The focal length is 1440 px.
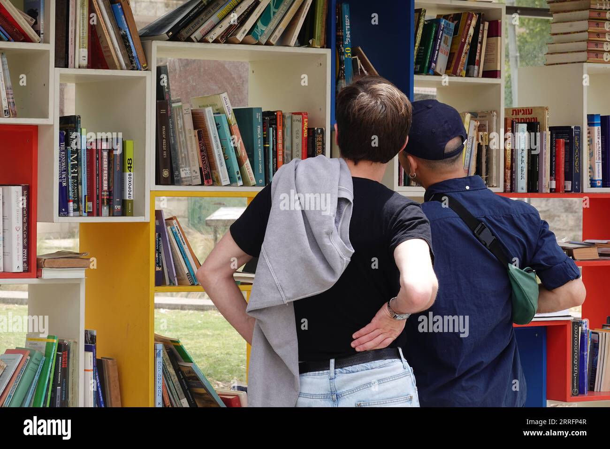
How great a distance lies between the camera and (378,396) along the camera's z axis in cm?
333

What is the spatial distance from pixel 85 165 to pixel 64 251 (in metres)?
0.38

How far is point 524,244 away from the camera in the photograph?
4102 mm

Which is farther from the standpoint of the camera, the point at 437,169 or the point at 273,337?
the point at 437,169

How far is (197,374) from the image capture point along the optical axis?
6152mm

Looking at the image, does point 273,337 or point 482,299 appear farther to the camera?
point 482,299

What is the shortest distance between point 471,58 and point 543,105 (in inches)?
32.1

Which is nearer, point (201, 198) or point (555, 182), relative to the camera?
point (555, 182)

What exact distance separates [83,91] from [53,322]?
1175 mm

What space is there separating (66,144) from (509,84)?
1868 cm

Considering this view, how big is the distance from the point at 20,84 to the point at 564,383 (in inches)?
120

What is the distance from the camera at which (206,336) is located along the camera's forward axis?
15984 mm

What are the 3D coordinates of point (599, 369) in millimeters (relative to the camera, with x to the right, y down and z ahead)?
(1515, 745, 7422)

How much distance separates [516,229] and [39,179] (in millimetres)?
2326

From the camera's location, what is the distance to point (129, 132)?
598 cm

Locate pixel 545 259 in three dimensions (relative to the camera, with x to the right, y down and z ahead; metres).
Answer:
(0.68, 0.10, 4.11)

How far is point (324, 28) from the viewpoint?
625 centimetres

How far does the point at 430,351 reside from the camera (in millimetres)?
4051

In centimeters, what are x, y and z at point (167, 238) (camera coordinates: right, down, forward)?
(-58, 6, 606)

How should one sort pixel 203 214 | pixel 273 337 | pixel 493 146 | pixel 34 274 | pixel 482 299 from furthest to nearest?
pixel 203 214 → pixel 493 146 → pixel 34 274 → pixel 482 299 → pixel 273 337

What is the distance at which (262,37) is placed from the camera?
6.07 meters

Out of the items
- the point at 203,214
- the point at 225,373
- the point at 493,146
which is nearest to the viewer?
the point at 493,146

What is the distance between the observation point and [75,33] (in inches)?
221
